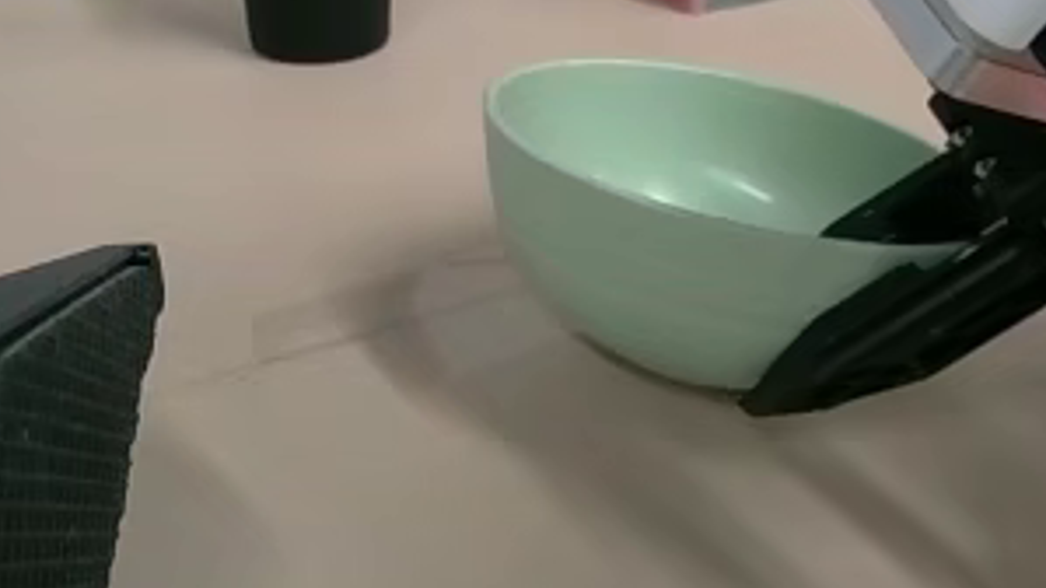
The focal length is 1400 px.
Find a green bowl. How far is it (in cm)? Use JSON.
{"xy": [718, 229], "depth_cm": 30.8}
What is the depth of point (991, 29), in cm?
24.0
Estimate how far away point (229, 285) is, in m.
0.420
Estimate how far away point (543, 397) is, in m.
0.361
